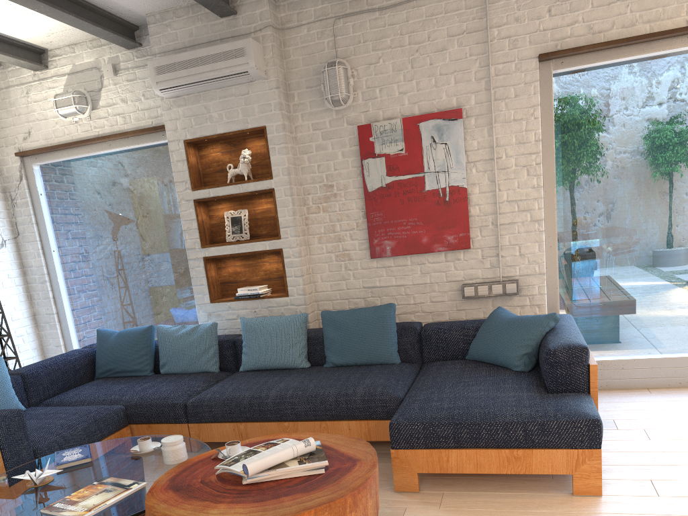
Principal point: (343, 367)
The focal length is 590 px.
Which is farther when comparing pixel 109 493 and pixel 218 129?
pixel 218 129

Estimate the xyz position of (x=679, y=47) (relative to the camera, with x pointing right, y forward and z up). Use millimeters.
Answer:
(2088, 3645, 1990)

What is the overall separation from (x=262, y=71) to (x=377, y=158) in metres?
1.00

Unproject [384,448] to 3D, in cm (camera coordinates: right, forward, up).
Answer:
(25, 366, -51)

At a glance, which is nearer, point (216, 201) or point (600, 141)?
point (600, 141)

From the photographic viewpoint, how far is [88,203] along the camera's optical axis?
5.13 m

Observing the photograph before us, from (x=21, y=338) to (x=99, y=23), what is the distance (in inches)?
108

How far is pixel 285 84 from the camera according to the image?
4.30m

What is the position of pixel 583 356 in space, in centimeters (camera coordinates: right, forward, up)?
(123, 302, 6)

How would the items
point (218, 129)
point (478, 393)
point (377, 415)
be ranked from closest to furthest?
point (478, 393) → point (377, 415) → point (218, 129)

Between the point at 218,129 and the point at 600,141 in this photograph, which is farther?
the point at 218,129

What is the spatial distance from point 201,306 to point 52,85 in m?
2.21

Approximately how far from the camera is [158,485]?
7.69 feet

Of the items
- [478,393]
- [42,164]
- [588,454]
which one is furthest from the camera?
[42,164]

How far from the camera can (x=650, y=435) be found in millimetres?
3384

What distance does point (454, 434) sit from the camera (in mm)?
2863

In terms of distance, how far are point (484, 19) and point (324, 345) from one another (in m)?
2.40

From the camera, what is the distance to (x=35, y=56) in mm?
4737

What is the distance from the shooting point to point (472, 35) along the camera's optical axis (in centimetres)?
391

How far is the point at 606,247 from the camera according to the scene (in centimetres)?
410

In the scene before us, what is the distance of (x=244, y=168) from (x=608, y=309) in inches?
113

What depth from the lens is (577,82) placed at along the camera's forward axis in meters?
3.89

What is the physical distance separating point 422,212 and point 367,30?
1.30 meters
